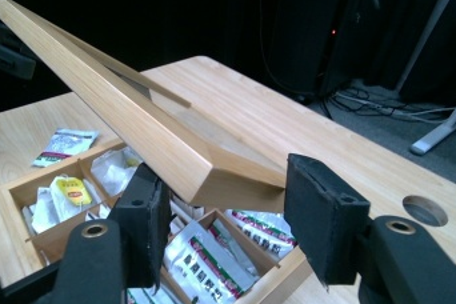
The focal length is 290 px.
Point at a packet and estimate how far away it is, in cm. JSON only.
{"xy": [71, 142], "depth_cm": 42.3}
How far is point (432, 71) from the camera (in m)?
1.762
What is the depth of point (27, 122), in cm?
47.5
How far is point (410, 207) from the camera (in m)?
0.370
